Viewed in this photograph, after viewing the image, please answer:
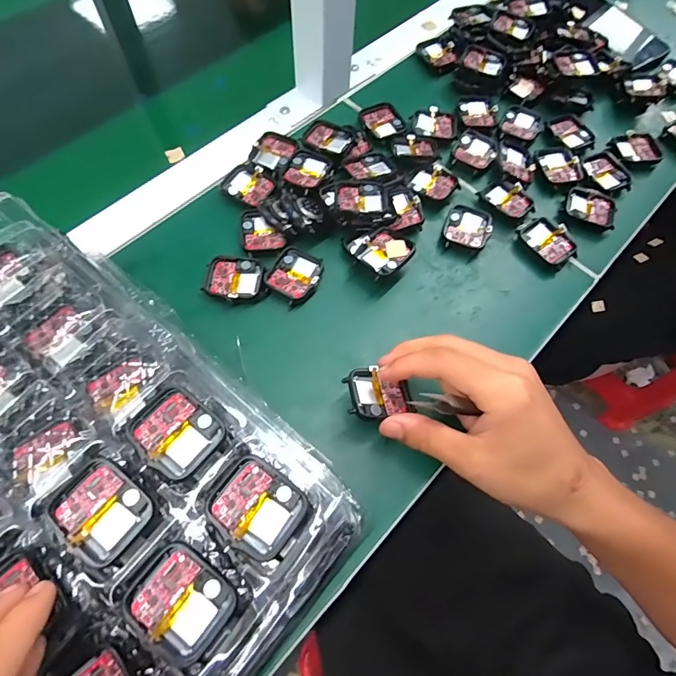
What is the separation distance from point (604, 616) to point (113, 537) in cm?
40.3

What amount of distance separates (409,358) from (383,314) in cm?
8.9

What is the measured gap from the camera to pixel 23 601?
0.171 metres

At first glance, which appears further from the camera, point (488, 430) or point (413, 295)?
point (413, 295)

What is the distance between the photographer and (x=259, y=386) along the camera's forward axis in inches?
11.58

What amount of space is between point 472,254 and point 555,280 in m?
0.075

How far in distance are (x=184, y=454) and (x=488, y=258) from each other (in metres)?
0.283

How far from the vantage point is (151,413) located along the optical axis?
221 mm

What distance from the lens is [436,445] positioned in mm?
258

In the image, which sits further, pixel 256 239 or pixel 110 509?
pixel 256 239

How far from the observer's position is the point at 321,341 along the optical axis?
0.324 metres

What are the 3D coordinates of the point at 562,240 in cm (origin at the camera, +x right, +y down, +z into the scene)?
(19.0, -8.3, 35.8)

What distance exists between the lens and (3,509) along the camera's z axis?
205mm

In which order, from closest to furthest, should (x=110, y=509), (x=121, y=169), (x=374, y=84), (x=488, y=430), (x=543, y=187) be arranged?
(x=110, y=509)
(x=488, y=430)
(x=543, y=187)
(x=374, y=84)
(x=121, y=169)

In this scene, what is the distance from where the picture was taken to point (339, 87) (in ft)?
1.366

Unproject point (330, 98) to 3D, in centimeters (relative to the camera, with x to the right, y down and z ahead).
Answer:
(-0.8, -23.5, 41.6)

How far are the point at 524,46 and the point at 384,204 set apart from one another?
0.259 m

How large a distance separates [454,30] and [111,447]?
51.5 centimetres

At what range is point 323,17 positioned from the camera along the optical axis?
1.145 feet

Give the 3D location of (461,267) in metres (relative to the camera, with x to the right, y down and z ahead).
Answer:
(0.103, -0.059, 0.354)

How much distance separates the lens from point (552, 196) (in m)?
0.388

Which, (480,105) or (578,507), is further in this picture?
(480,105)

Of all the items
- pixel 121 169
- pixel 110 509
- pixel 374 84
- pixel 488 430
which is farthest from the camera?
pixel 121 169
